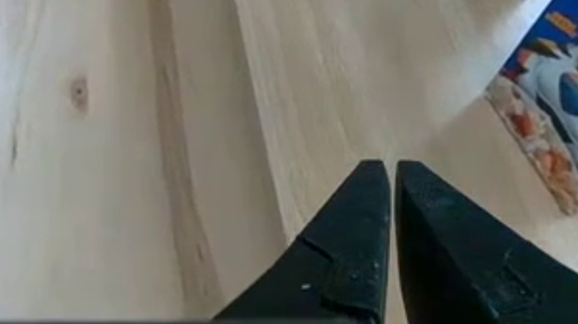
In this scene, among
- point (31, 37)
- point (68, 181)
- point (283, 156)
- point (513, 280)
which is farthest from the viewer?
point (31, 37)

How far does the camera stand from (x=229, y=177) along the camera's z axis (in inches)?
11.90

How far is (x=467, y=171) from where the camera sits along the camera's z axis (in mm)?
276

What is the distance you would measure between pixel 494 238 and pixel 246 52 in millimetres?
223

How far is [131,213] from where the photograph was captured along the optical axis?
285mm

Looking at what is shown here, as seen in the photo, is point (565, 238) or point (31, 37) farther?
point (31, 37)

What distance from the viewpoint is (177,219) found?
288 mm

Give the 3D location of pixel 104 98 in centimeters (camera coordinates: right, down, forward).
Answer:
(-8.9, -3.2, 31.0)

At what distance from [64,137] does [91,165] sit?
0.064 ft

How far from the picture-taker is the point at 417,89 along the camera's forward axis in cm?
29.4

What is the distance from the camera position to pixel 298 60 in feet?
0.948

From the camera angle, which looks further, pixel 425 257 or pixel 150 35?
pixel 150 35

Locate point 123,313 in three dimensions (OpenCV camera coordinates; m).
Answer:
(-0.065, 0.060, 0.264)

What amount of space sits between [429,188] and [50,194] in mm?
226

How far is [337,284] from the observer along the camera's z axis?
0.065 meters

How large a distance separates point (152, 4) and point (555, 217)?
0.773 ft

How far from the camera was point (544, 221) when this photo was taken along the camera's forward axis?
0.890 ft

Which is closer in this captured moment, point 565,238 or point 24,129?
point 565,238

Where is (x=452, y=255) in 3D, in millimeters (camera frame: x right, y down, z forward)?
(19, 11, 71)

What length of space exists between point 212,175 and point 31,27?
122 millimetres

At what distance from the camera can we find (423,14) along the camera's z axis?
0.320m

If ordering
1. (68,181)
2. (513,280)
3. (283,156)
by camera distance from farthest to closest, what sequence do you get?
1. (68,181)
2. (283,156)
3. (513,280)

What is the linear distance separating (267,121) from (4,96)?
12.8 cm
